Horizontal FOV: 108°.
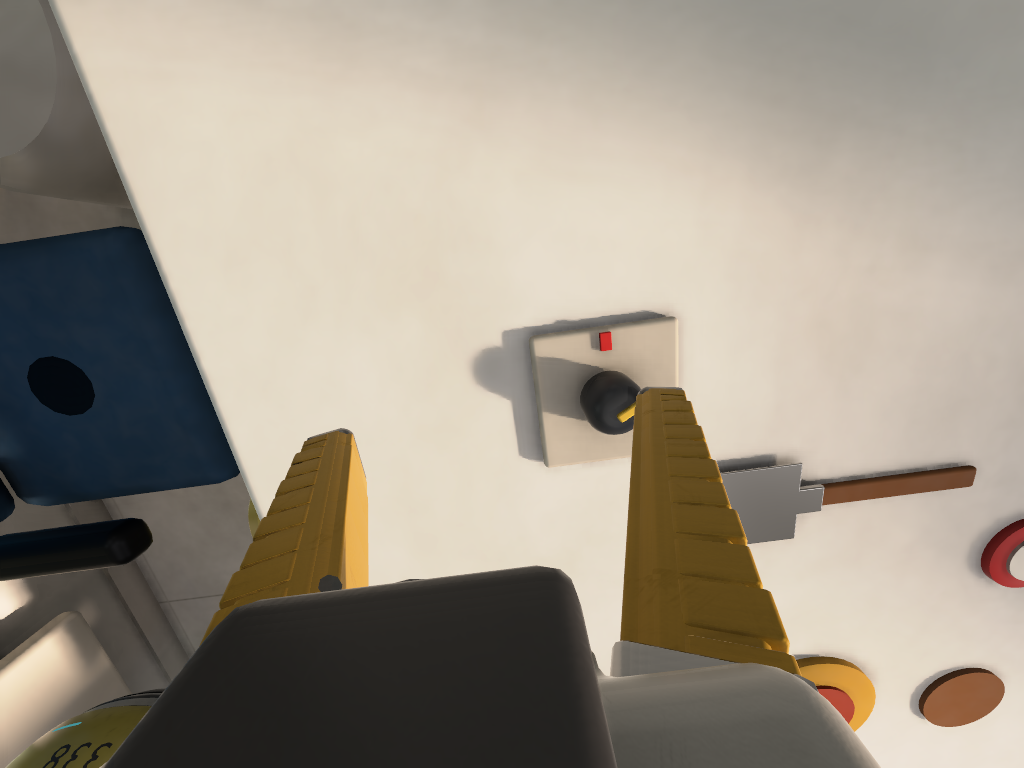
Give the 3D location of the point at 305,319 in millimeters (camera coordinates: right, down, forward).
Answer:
(-179, -56, 325)

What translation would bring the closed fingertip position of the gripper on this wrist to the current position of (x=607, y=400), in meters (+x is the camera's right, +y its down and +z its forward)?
(0.084, -0.010, 0.137)

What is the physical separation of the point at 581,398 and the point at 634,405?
0.05 m

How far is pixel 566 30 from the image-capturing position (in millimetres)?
267

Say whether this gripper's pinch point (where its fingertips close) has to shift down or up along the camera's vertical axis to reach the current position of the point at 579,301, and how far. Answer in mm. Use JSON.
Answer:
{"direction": "up", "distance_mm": 95}

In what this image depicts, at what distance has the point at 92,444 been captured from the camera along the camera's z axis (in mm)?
627

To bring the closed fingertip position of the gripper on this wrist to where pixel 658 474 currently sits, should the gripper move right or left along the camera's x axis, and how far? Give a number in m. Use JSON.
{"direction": "right", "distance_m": 0.044}

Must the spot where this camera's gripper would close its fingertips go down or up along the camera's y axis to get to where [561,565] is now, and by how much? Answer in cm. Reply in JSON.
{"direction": "down", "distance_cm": 17.5}

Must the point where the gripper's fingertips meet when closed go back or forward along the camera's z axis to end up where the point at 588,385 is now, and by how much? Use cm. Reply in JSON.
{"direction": "forward", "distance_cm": 15.8}

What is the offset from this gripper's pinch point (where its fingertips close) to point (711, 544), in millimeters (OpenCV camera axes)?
(45, 8, -95)

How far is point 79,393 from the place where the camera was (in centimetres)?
59.9

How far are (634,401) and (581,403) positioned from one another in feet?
0.15

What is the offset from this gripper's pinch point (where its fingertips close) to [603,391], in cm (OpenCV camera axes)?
(8.1, -1.7, 13.8)

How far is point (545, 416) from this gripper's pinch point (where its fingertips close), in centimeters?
18.0

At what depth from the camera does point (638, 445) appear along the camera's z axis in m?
0.12

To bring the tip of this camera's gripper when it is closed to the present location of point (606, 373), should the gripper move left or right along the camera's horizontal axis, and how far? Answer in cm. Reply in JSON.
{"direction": "right", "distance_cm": 8.8}

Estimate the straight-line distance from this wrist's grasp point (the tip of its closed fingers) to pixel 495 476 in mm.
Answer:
219

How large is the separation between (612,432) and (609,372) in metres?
0.05

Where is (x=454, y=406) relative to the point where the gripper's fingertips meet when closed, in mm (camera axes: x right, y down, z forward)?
(-48, -2, 184)

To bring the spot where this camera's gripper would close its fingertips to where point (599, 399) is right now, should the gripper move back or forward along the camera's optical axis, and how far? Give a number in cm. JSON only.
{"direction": "forward", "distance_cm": 13.9}
